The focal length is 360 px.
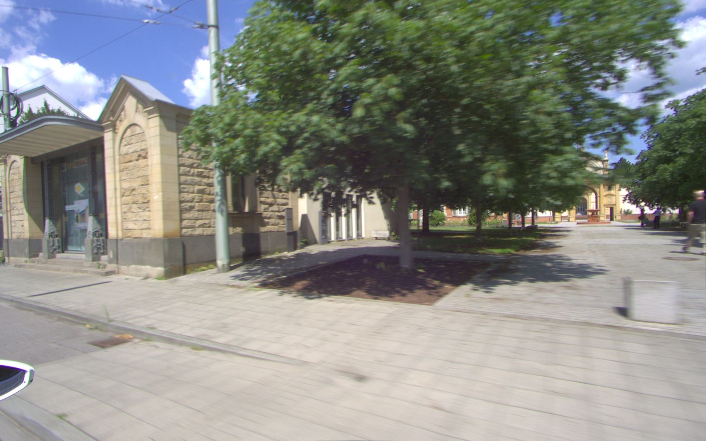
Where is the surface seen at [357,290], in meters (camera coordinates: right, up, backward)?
(0.09, -1.21, -7.17)

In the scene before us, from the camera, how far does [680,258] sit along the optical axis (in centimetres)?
1016

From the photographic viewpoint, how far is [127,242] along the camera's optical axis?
10.4 metres

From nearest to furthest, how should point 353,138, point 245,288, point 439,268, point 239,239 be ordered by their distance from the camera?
point 353,138
point 245,288
point 439,268
point 239,239

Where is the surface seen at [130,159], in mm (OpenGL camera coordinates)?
(-6359, 1862, -10311)

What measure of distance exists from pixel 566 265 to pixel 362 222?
11906 millimetres

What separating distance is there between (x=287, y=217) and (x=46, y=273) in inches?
312

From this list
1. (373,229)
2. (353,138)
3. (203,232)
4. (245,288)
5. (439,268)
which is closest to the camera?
(353,138)

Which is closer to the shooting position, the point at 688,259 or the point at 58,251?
the point at 688,259

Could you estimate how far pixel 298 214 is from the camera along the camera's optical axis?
46.2 feet

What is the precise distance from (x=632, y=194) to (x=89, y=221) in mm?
40334

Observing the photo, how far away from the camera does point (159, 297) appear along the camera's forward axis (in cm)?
755

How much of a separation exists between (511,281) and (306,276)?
481 centimetres

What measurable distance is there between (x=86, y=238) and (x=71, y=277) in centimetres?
309

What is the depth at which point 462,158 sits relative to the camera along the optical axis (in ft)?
20.2

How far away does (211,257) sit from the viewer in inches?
423

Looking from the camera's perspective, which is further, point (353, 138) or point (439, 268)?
point (439, 268)

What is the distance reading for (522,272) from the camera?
8589 millimetres

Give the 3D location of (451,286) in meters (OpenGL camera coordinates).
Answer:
(2.01, -1.17, -7.43)

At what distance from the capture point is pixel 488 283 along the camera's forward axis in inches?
293

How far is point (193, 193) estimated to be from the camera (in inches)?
405

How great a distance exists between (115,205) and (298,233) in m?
6.01

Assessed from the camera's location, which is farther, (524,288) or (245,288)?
(245,288)
